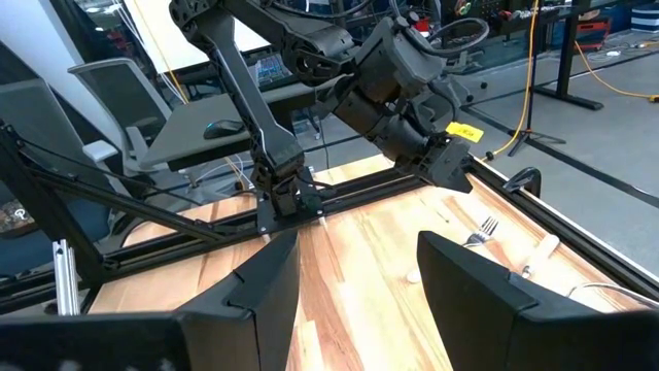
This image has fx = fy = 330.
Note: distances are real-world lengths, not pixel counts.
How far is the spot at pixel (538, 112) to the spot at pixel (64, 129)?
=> I get 3.23 metres.
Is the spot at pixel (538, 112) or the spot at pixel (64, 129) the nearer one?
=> Should be the spot at pixel (64, 129).
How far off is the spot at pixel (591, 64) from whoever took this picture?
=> That's 3.44 metres.
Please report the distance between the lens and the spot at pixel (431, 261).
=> Estimated at 0.09 metres.
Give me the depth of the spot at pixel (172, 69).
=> 2.86 metres or so.
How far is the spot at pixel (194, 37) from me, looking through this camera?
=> Its depth is about 0.50 metres.
